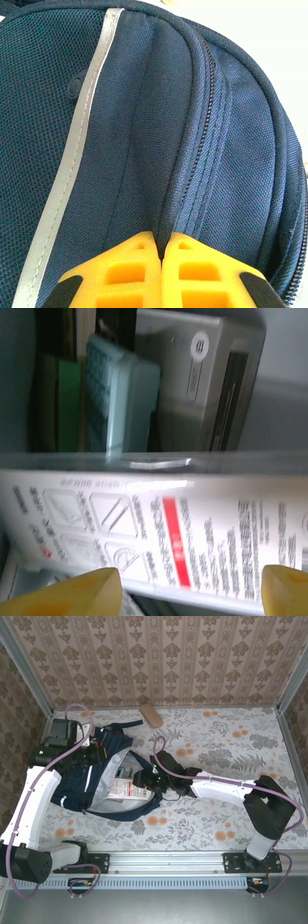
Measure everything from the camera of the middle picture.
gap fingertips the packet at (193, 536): 0.04 metres.
